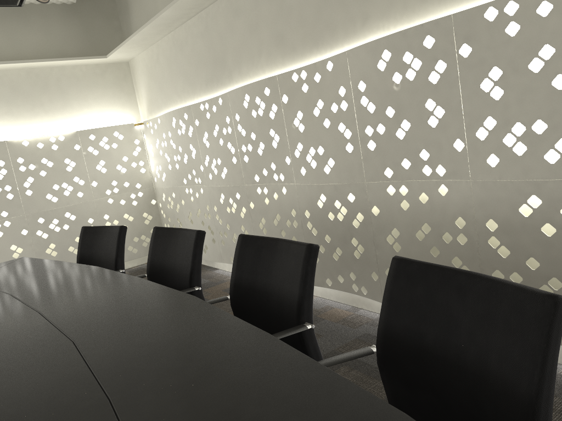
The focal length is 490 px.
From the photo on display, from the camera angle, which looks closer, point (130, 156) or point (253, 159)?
point (253, 159)

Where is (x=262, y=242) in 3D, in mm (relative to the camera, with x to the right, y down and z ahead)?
(-61, 106, 1613)

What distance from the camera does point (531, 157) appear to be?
1.73 meters

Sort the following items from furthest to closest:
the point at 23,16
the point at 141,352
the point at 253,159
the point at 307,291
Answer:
the point at 23,16, the point at 253,159, the point at 307,291, the point at 141,352

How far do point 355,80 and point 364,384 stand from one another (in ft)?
4.57

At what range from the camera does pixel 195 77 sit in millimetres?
3801

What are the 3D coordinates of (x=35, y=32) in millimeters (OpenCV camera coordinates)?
(-2202, -1601, 4374)

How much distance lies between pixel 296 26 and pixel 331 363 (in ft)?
6.97

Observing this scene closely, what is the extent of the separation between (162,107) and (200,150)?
2.79 ft

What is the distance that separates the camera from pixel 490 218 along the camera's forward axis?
6.36 ft

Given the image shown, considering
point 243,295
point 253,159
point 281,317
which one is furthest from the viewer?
point 253,159

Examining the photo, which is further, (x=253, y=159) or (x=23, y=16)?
(x=23, y=16)

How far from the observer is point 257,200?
3370mm

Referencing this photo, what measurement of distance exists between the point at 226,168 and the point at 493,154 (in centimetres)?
205

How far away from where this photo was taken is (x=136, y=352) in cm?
109

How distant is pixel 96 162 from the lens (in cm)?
457

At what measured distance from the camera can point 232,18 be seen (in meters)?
3.20

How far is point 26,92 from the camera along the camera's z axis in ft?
14.3

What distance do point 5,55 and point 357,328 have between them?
382cm

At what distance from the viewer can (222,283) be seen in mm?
3830

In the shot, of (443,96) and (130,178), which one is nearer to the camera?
(443,96)

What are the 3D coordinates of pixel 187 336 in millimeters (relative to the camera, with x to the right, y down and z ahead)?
(-218, 293, 1132)

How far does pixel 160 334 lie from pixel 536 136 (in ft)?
4.65
